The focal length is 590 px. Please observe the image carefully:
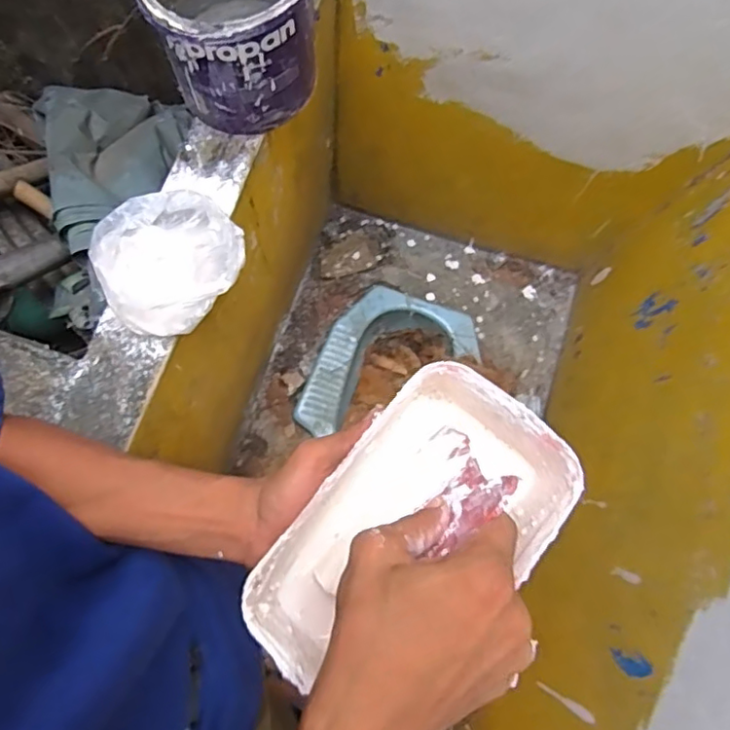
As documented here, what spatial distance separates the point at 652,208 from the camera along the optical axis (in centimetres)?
110.9

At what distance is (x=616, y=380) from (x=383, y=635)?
0.925 metres

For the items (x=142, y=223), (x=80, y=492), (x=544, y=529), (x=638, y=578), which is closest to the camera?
(x=544, y=529)

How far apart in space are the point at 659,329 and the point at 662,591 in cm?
39.3

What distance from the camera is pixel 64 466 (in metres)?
0.390

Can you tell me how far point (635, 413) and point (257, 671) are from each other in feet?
2.285

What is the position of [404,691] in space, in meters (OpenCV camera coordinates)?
(0.013, 0.131, 0.263)

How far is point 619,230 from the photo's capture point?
1.218 m

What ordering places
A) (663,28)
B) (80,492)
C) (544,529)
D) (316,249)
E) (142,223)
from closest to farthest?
(544,529) → (80,492) → (142,223) → (663,28) → (316,249)

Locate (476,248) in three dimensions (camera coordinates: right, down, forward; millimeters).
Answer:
(258, -288, 1449)

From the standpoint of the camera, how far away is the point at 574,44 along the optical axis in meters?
0.808

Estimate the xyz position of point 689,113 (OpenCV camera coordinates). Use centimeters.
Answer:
(45.2, -36.2, 86.9)

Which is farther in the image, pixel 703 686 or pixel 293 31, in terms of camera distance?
pixel 703 686

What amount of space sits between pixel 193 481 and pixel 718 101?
854 millimetres

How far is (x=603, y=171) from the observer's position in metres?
1.054

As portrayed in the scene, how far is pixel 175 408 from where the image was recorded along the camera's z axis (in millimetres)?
742

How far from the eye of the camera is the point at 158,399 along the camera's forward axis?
2.192 ft

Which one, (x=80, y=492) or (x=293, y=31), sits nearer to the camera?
(x=80, y=492)

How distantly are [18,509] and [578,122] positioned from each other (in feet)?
3.078

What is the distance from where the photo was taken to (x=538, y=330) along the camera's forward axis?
1430 mm

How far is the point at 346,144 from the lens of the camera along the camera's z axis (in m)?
1.196

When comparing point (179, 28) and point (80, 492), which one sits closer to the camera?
point (80, 492)

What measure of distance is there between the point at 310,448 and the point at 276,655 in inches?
4.64
